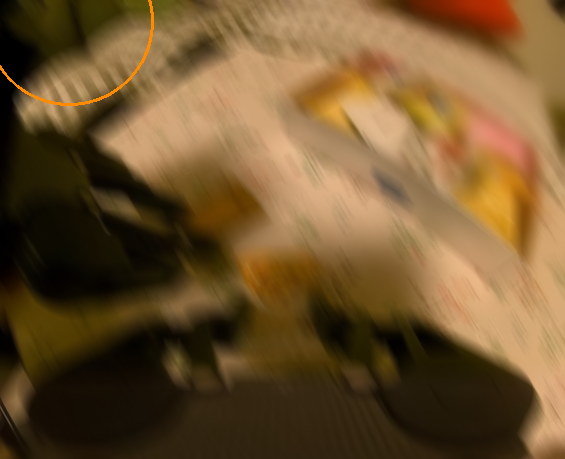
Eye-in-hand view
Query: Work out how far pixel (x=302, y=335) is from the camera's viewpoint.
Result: roughly 13.0 cm
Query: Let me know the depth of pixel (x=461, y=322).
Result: roughly 15.9 cm
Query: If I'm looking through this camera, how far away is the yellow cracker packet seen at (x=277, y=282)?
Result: roughly 14.3 cm
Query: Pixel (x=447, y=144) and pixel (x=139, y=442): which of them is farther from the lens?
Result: pixel (x=447, y=144)
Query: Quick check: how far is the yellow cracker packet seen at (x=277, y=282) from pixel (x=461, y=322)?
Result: roughly 14.8 cm
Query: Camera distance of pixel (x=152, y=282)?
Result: roughly 10.9 cm
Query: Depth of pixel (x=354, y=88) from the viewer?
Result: roughly 22.6 cm
